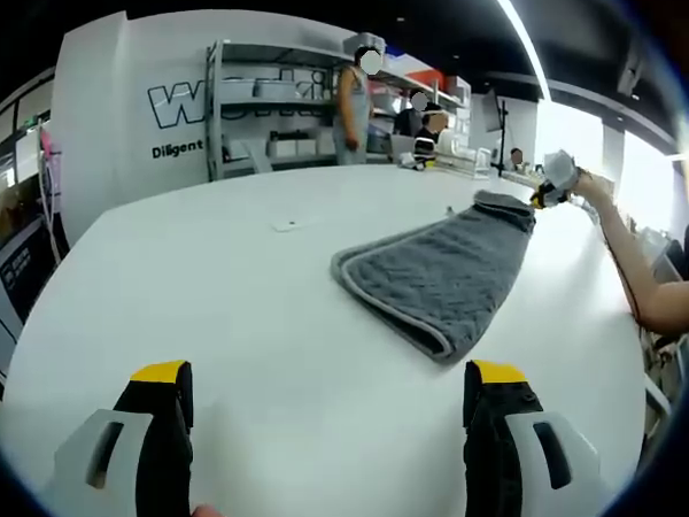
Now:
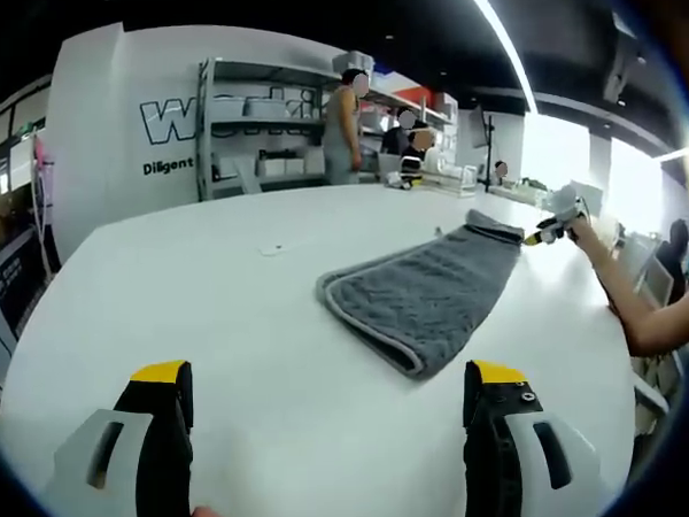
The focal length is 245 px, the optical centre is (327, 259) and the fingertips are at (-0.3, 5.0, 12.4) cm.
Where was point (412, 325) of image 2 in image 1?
[436, 305]
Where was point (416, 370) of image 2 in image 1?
[444, 353]
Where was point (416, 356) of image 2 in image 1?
[444, 338]
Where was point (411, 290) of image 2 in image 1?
[430, 268]
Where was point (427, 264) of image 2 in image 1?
[443, 243]
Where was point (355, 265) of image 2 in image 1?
[370, 243]
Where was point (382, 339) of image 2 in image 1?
[407, 320]
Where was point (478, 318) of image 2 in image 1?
[499, 299]
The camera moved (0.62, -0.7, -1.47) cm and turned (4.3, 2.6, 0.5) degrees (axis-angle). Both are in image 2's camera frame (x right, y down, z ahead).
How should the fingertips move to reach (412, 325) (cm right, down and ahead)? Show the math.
Match in image 1: (436, 305)
Lens distortion: too large to triangulate
Depth by eye ≈ 21.4 cm
Right of the camera ≈ 8.0 cm
Down from the camera ≈ 6.2 cm
Offset = (right, down, depth) - fingertips = (8.0, 6.2, 21.4) - (-0.3, 5.0, 12.4) = (8.3, 1.2, 9.0) cm
Would the fingertips close on that exact spot? no
